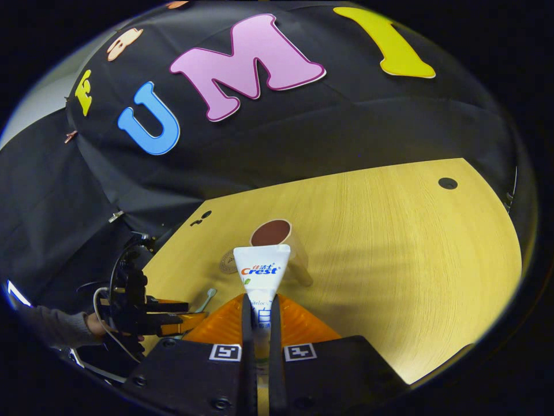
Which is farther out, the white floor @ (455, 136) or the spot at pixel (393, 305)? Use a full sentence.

I can't answer that: there isn't a white floor in the photo.

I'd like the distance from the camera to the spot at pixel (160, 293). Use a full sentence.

The distance between the camera and the spot at pixel (160, 293) comes out to 39.7 cm.

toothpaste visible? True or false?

True

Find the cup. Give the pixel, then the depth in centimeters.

(274, 236), 30.1 cm

